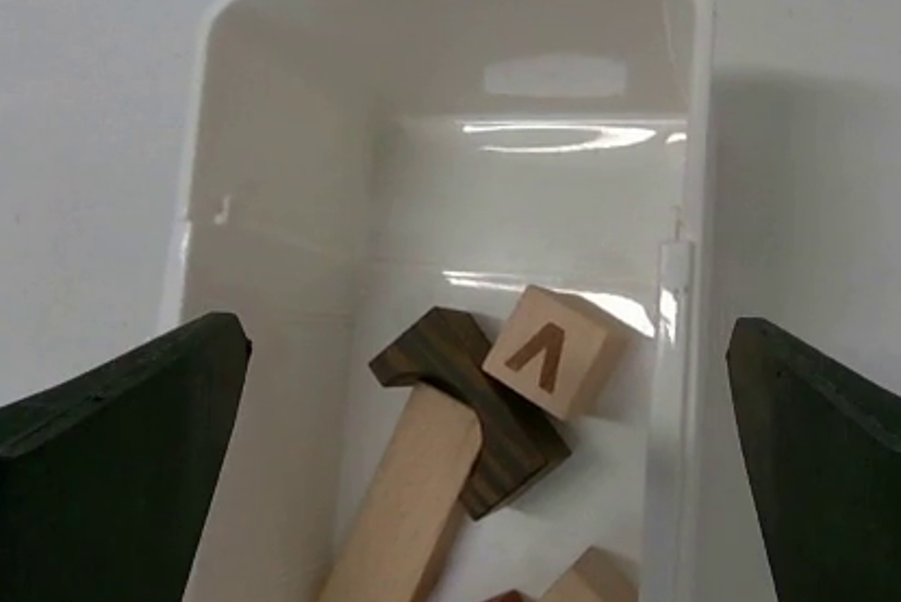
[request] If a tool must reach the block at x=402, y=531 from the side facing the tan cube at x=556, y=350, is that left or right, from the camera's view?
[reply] right
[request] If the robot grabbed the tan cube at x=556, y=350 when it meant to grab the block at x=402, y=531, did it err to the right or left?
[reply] right
